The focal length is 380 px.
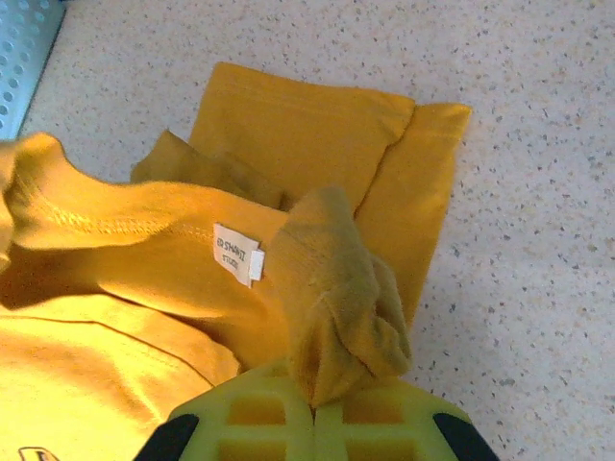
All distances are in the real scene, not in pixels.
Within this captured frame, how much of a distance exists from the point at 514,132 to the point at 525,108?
0.053 feet

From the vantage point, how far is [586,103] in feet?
0.691

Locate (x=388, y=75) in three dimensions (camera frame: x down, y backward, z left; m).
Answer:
(-0.109, -0.258, -0.055)

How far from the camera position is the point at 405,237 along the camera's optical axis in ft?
0.739

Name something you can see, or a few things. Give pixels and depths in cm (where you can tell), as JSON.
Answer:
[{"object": "white neck label", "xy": [237, 254]}, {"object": "t-shirt", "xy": [307, 144], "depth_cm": 26.0}]

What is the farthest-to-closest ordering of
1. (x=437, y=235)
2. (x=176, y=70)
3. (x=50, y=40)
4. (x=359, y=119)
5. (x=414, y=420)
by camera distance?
(x=50, y=40), (x=176, y=70), (x=359, y=119), (x=437, y=235), (x=414, y=420)

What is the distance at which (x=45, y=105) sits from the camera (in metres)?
0.391

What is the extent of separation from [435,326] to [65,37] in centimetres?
46.5

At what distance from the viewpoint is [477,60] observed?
23.7 centimetres

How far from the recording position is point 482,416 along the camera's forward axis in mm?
201

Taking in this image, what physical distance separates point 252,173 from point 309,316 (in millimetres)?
203

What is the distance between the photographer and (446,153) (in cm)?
22.8

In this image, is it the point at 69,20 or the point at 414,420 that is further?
the point at 69,20

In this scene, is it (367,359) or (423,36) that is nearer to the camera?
(367,359)

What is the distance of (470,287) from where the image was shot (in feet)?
0.705

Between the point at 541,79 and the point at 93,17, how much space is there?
0.423 meters

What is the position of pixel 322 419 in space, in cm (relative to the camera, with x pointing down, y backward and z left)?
(3.0, -6.2, -0.2)

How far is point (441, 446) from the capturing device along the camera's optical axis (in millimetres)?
54
